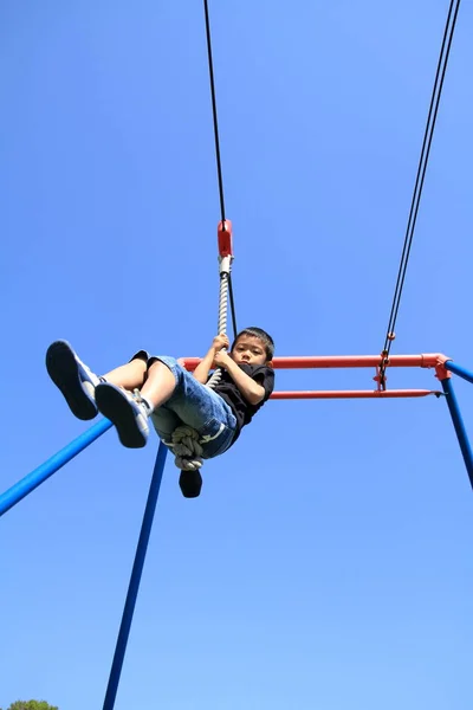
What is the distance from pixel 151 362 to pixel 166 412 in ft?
0.86

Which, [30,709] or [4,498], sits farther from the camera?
[30,709]

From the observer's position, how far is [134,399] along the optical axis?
74.7 inches

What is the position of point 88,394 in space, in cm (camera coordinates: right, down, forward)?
(-52, 14, 199)

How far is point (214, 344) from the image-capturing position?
2861mm

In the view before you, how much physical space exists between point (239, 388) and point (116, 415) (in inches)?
34.7

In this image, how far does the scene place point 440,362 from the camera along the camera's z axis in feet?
13.6

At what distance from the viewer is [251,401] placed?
260cm

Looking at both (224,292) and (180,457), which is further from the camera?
(224,292)

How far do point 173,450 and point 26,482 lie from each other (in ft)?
2.02

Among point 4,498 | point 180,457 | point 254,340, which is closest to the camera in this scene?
point 4,498

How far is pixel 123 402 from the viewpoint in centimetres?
178

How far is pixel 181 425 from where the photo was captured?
7.82 feet

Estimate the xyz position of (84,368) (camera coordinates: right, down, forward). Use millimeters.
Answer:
(-534, 48, 1983)

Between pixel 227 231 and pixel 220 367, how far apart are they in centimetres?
133

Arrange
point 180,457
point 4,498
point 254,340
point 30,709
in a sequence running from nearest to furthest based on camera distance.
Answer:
1. point 4,498
2. point 180,457
3. point 254,340
4. point 30,709

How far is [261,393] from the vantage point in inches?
102

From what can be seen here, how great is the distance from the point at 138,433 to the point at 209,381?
78cm

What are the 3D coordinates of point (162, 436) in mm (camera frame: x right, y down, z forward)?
(-318, 349, 2430)

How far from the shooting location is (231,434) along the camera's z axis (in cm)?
244

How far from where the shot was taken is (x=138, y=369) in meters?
2.17

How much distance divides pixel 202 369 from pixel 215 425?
1.51ft
